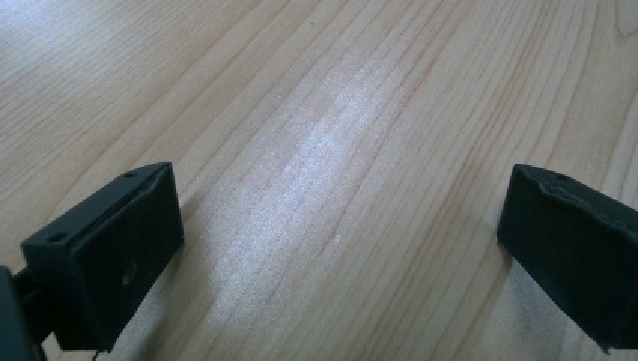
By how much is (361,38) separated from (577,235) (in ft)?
0.319

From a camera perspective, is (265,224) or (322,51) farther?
(322,51)

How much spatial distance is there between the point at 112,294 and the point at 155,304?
0.031 m

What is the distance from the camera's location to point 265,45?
0.409 ft

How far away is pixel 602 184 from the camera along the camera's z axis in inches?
4.10

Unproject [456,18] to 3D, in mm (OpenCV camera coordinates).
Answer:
(56, -66, 131)

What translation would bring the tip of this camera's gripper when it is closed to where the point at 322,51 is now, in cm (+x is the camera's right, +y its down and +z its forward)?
(-0.8, -5.1, 1.2)

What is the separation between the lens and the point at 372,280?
0.303 feet

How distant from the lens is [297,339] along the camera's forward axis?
0.086 m

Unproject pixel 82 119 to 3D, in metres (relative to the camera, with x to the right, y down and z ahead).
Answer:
(-0.081, -0.021, 0.111)

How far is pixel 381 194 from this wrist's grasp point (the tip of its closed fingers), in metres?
0.014

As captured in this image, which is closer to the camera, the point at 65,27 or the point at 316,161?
the point at 316,161

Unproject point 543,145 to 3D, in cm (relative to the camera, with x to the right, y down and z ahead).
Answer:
(7.6, -1.2, 10.9)

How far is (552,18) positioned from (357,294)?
0.135m

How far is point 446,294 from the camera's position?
0.091 meters

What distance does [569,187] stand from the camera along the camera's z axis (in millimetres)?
71

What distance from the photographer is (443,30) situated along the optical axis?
5.07 inches

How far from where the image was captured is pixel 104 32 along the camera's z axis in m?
0.126

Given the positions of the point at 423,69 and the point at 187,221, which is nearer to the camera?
the point at 187,221

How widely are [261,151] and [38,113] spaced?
0.260 ft

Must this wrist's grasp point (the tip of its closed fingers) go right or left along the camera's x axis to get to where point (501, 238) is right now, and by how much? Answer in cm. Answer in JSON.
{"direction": "right", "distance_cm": 4.3}

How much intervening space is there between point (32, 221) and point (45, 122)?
0.036 m

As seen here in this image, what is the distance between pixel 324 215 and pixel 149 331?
0.057 m

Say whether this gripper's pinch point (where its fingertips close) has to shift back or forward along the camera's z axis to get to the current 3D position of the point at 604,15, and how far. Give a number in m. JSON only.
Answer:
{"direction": "forward", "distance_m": 0.021}

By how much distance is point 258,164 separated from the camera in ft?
0.346
